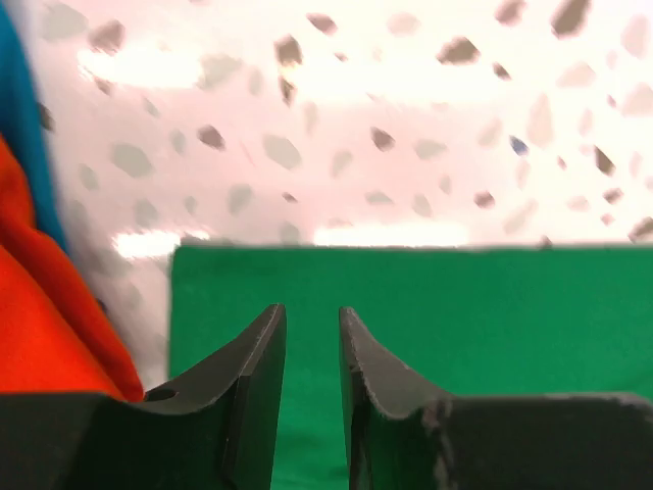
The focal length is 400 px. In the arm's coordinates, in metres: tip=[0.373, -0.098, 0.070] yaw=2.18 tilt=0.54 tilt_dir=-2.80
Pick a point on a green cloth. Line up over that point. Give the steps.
Green cloth: at (504, 322)
Going straight down, the gripper lands at: (297, 260)
Gap right in the image: about 0.125 m
Gap up in the image: about -0.047 m
Image right, in the arm's axes = (cos(yaw), sin(yaw)) = (cos(2.18), sin(2.18)) = (-0.572, 0.820)
Image up, in the arm's axes = (-sin(yaw), cos(yaw)) = (-0.820, -0.572)
Move = gap right * image right + gap up * image up = 0.125 * (-0.572, 0.820) + (-0.047) * (-0.820, -0.572) = (-0.033, 0.129) m
Goal = tip + move = (0.373, -0.098) + (-0.033, 0.129) = (0.340, 0.031) m
Distance to move = sqrt((-0.033)^2 + 0.129^2) = 0.133 m
Lined up already (within 0.02 m)? 0.133 >= 0.02, so no
